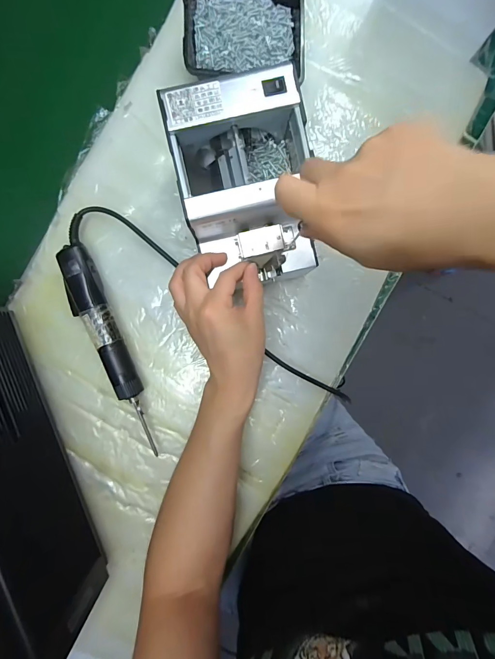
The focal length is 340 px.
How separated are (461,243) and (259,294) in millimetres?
195

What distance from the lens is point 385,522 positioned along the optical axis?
1.449 feet

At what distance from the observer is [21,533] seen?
31.9 cm

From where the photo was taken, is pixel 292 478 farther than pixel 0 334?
Yes

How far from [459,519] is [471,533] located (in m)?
0.056

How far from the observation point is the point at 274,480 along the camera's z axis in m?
0.451

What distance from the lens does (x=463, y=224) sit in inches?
6.67

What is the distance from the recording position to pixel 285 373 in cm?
44.6

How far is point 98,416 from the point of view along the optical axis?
17.69 inches

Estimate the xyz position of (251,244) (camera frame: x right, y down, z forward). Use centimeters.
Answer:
(0.4, -8.8, 34.9)

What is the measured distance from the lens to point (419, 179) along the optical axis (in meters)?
0.177

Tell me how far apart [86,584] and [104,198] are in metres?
0.454

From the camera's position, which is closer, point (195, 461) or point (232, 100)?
point (232, 100)

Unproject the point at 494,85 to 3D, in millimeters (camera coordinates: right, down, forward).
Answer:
(334, -330, 456)

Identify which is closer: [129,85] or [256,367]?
[256,367]

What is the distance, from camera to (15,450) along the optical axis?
0.345 m

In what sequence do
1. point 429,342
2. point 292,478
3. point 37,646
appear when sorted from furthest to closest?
point 429,342, point 292,478, point 37,646

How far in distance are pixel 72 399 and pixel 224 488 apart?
24.0 centimetres

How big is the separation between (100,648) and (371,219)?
0.608 meters

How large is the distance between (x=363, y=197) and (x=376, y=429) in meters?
1.411

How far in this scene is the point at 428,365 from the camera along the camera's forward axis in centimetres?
132.8

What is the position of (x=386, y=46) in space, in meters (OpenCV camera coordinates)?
(0.185, -0.379, 0.451)

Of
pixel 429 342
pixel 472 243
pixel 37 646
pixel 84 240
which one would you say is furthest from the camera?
pixel 429 342
